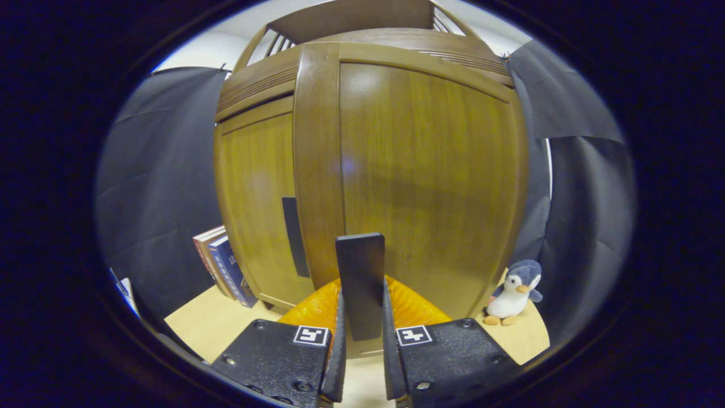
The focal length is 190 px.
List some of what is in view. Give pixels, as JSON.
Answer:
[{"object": "penguin plush", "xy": [512, 292]}]

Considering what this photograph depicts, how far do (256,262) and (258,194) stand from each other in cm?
18.4

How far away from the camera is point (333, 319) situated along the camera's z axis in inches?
3.14

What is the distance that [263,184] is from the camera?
0.27 metres

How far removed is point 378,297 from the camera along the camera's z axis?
0.12 meters

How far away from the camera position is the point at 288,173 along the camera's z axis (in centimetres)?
24.9

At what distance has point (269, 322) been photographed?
0.06 m

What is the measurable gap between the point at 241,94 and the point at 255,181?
0.683 feet

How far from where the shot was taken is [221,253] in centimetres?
36.7

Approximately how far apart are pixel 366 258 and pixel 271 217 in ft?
0.77

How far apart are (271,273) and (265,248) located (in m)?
0.07

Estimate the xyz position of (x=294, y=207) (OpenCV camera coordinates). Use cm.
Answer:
(-8.8, -0.1, 21.8)

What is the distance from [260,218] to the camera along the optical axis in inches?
11.40

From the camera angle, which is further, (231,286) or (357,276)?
(231,286)

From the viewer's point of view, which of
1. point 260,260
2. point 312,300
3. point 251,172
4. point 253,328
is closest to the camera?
point 253,328

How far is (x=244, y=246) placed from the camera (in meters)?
0.33

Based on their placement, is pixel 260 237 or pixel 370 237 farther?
pixel 260 237

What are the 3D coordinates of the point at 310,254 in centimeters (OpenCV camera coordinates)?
(-4.8, 4.7, 15.0)
